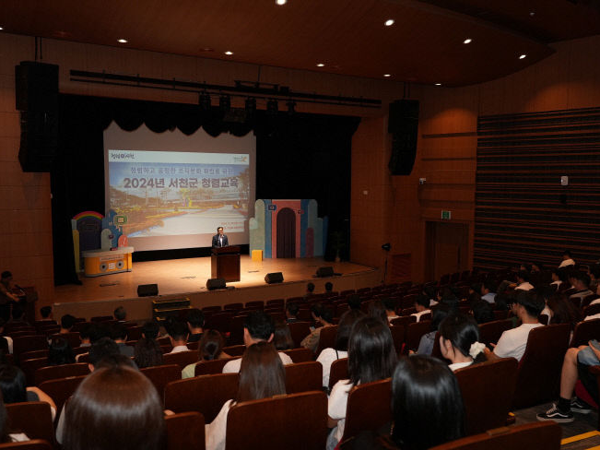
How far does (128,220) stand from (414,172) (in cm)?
830

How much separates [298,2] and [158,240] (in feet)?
29.3

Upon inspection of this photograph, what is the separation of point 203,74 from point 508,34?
6446 mm

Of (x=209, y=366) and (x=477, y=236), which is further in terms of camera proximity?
(x=477, y=236)

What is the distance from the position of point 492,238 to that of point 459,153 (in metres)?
2.50

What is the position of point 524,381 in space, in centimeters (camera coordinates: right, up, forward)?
(166, -115, 375)

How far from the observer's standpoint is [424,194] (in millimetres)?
14908

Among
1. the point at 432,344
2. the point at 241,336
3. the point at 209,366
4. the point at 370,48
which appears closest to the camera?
the point at 209,366

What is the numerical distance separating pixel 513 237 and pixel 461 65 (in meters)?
4.60

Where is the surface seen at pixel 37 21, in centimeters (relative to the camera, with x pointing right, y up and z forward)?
(-441, 341, 849)

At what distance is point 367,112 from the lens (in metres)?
14.1

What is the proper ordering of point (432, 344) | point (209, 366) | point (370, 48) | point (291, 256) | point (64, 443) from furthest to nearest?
point (291, 256) > point (370, 48) > point (432, 344) > point (209, 366) > point (64, 443)

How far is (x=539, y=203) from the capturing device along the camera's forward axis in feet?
41.2

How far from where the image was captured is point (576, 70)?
11.7 metres

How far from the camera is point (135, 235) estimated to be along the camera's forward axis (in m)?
14.3

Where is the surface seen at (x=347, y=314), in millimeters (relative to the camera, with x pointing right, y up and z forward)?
(340, -638, 3597)

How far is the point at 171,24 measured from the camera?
8483mm

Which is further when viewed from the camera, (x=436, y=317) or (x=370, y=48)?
(x=370, y=48)

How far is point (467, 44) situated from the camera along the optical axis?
1010 cm

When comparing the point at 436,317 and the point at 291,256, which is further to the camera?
the point at 291,256

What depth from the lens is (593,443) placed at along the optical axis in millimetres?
3104

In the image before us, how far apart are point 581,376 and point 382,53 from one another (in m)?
8.25

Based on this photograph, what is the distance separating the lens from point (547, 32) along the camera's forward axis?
36.1 feet
